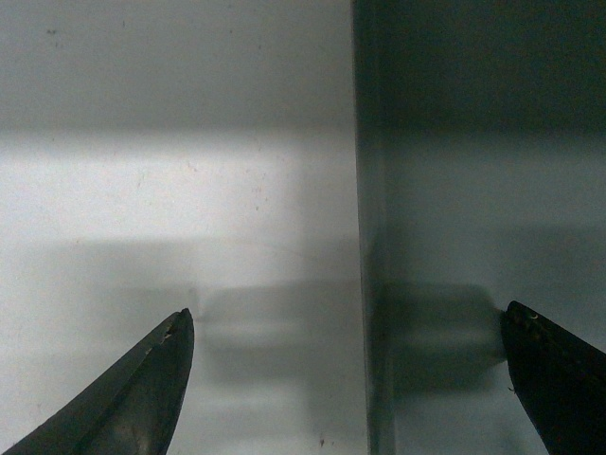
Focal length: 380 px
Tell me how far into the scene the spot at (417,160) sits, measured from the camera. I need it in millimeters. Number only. 108
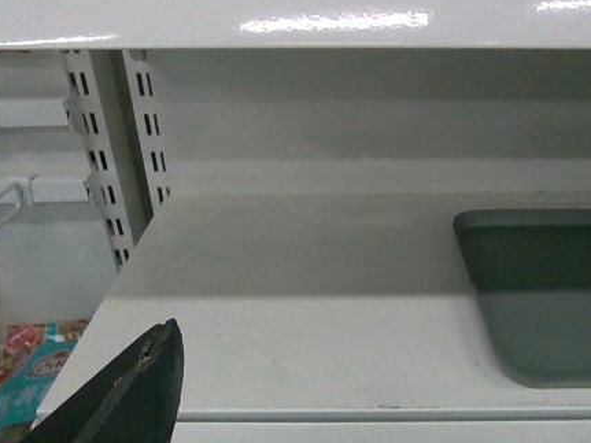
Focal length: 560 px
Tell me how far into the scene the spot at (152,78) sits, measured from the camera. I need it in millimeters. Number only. 685
